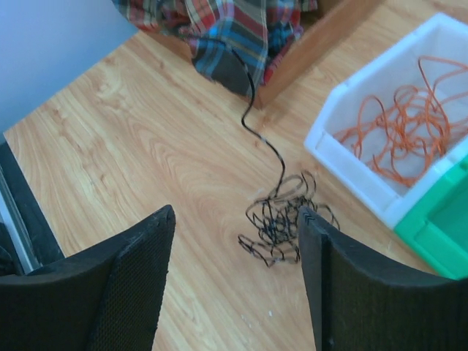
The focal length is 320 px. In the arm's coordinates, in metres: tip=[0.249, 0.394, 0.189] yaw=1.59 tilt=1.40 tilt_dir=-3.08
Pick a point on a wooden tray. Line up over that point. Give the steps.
Wooden tray: pixel (341, 14)
Spot straight below the gripper: (283, 286)
Gap right in the picture ≈ 0.097 m
Gap up in the picture ≈ 0.319 m
Picture right, in the arm's axes = (cos(yaw), sin(yaw)) = (cos(1.59), sin(1.59)) = (-0.019, 1.000)
Picture up, in the arm's axes = (-sin(yaw), cos(yaw)) = (-1.000, -0.019)
Move = gap right × picture right + gap up × picture up = 0.097 × (-0.019, 1.000) + 0.319 × (-1.000, -0.019) = (-0.321, 0.091) m
Goal = tip + move = (0.249, 0.394) + (-0.321, 0.091) = (-0.072, 0.485) m
Length of the move = √((-0.321)² + 0.091²) = 0.334 m
Lined up before moving (within 0.02 m)? 0.334 ≥ 0.02, so no
